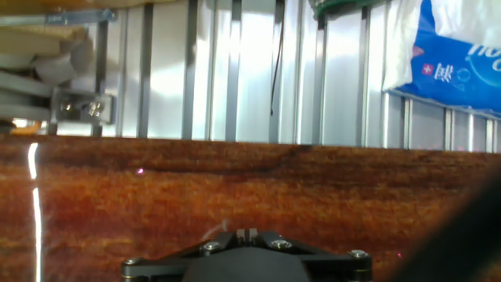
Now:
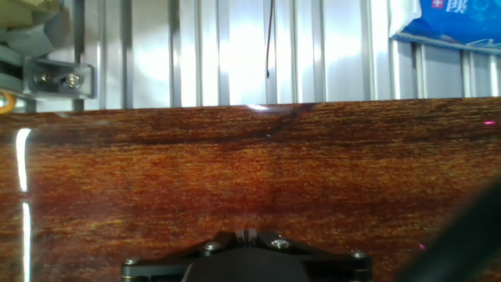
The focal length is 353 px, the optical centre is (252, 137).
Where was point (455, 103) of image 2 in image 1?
[435, 155]
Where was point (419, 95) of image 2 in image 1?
[405, 146]
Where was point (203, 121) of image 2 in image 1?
[211, 154]
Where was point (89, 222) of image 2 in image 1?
[102, 240]
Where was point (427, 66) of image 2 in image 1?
[414, 119]
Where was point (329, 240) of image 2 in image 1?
hidden
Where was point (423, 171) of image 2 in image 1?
[402, 214]
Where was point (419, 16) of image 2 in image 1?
[410, 81]
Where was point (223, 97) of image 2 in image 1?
[230, 133]
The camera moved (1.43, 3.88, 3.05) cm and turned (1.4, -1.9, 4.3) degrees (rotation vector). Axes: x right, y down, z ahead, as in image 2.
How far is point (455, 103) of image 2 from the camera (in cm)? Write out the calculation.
Same point in image 1: (435, 155)
Lens distortion: small
Corrected for the turn = (435, 155) rotated by (-1.4, 1.9, -4.3) degrees = (452, 150)
Disparity in y = 150 - 103 = 47 px
Pixels from centre = 150 - 137 = 13 px
Depth = (focal length × move down - pixels from centre × move ahead) / disparity = (353 × 3.88 - 13 × 3.05) / 47 = (1369.64 - 39.65) / 47 = 1329.99 / 47 = 28.3 cm
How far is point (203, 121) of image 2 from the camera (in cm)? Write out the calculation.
Same point in image 1: (211, 154)
Lens distortion: small
Corrected for the turn = (211, 154) rotated by (-1.4, 1.9, -4.3) degrees = (224, 165)
Disparity in y = 165 - 121 = 44 px
Pixels from centre = 165 - 137 = 28 px
Depth = (focal length × move down - pixels from centre × move ahead) / disparity = (353 × 3.88 - 28 × 3.05) / 44 = (1369.64 - 85.4) / 44 = 1284.24 / 44 = 29.2 cm
